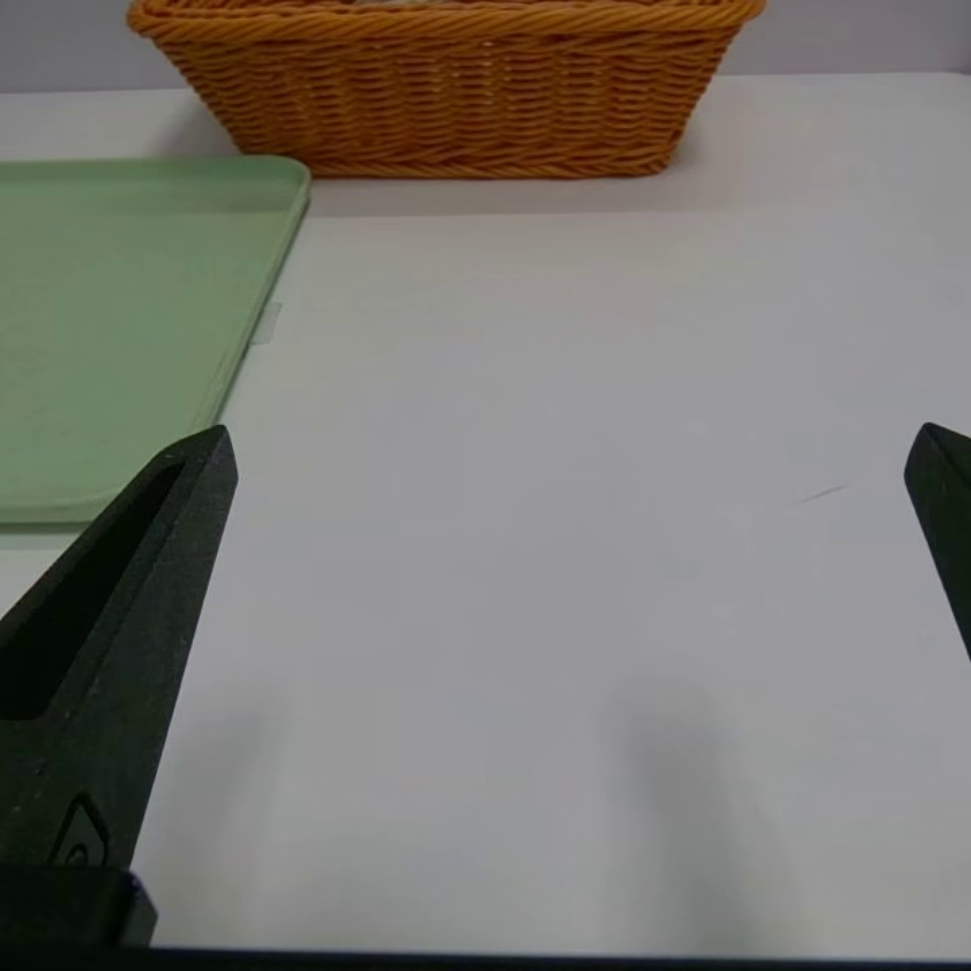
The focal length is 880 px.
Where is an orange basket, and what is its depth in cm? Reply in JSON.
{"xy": [428, 89], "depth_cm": 41.5}
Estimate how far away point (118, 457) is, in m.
0.295
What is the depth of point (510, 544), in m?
0.262
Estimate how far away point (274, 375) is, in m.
0.332
